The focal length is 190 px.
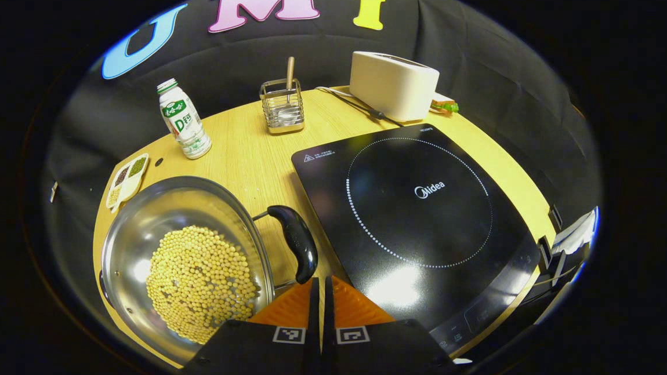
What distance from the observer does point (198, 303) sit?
0.130 metres

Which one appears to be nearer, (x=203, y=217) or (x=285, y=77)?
(x=203, y=217)

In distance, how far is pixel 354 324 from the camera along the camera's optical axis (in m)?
0.068

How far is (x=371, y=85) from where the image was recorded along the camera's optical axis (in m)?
0.374

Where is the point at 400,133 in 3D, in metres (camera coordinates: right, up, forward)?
(0.105, 0.096, 0.266)

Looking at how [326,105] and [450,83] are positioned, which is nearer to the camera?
[326,105]

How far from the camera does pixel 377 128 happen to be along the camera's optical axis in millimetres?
377

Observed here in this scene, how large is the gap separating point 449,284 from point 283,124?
1.240 feet

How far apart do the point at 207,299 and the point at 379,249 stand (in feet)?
0.665

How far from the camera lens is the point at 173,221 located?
182 mm

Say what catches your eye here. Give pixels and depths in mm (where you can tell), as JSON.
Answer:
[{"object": "black induction cooktop", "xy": [414, 214], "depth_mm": 174}, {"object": "milk bottle", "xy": [184, 119], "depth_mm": 231}, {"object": "steel pot", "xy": [124, 243]}, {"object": "wire utensil holder", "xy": [282, 105]}, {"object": "white toaster", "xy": [392, 84], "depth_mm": 314}]

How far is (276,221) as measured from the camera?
22.5 cm

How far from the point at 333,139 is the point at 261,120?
0.193 metres

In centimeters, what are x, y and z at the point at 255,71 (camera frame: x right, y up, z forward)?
(-21.9, 39.3, 40.6)

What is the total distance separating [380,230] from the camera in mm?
164

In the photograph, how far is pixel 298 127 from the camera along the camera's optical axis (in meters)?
0.345

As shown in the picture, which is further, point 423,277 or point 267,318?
point 423,277

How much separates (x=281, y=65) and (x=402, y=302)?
646mm
